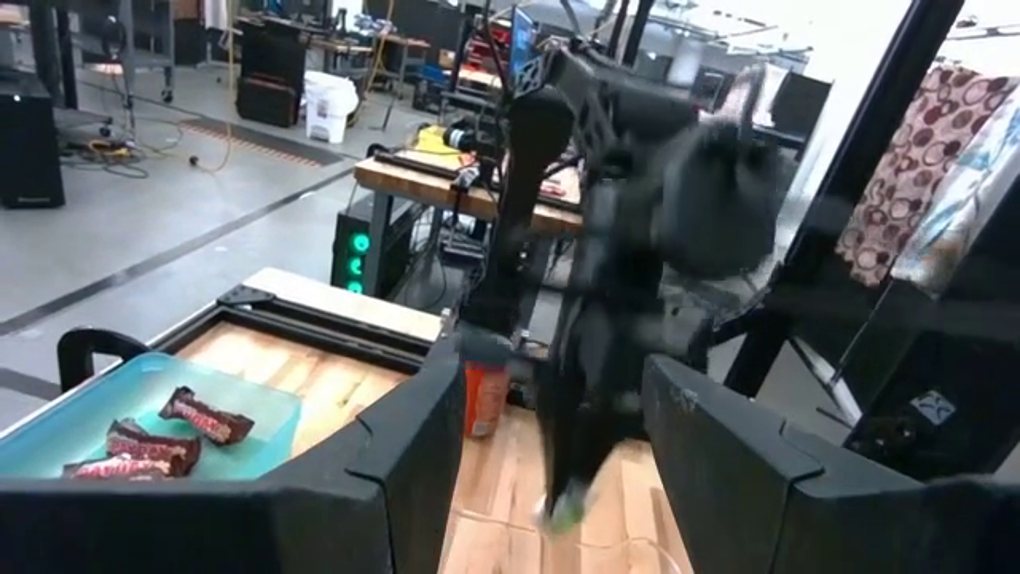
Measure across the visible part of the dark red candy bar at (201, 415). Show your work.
Physical size ~ 9.1 cm
Opposite edges: (169, 399), (245, 437)
Size in the image = sqrt((245 - 169)**2 + (437 - 399)**2) = 85 px
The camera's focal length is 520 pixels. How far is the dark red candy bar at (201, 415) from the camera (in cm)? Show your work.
Distance from the camera = focal length * physical size / size in the image = 520 * 9.1 / 85 = 55.7 cm
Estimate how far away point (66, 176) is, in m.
3.136
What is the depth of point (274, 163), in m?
4.315
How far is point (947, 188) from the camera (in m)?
2.707
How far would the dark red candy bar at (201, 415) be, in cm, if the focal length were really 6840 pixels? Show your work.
Distance from the camera = focal length * physical size / size in the image = 6840 * 9.1 / 85 = 732.3 cm
